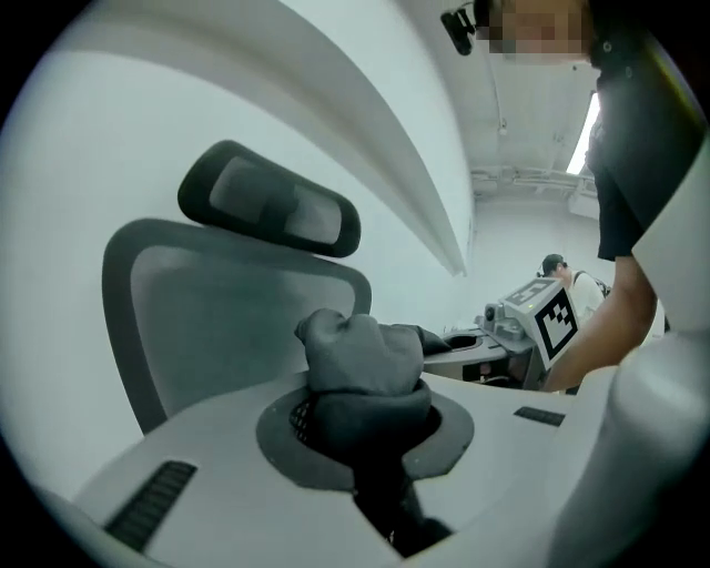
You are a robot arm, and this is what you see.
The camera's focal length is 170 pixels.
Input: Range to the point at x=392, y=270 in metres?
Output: 0.788m or so.
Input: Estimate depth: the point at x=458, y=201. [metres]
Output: Somewhere near 1.197m.
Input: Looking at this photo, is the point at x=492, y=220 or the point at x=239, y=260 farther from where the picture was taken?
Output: My answer is the point at x=492, y=220.
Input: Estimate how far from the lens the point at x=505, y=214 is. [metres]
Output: Approximately 2.434m.
